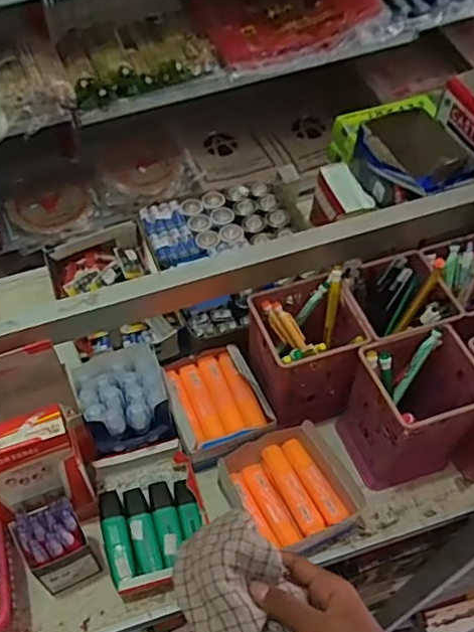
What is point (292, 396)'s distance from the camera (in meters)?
0.642

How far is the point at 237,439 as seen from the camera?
611mm

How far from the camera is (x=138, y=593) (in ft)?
1.711

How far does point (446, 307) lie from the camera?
608 millimetres

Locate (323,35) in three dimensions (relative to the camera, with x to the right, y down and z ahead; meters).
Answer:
(0.183, -0.597, 1.498)

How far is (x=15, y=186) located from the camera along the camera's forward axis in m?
1.619

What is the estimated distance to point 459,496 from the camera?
2.021ft

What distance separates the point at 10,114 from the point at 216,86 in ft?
1.536

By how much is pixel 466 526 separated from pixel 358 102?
4.696ft

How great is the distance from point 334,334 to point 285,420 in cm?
10.5

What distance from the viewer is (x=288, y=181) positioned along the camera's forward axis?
2.987 feet

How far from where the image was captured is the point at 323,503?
57.9 centimetres

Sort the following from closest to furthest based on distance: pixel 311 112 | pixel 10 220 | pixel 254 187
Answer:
pixel 254 187 → pixel 10 220 → pixel 311 112

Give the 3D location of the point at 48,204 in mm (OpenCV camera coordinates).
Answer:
(-498, -270, 1565)

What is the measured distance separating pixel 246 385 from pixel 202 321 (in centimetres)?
10.6

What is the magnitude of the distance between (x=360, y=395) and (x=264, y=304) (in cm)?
13.8

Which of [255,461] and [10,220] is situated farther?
[10,220]

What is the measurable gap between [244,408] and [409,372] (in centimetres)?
17.4

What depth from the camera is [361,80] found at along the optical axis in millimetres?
1804

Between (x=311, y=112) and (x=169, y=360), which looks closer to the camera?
(x=169, y=360)

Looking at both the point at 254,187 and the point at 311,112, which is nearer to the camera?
the point at 254,187

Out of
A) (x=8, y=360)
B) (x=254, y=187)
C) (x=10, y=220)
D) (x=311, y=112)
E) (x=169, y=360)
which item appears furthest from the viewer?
(x=311, y=112)

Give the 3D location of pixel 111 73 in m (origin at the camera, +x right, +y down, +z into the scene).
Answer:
(-0.282, -0.500, 1.380)
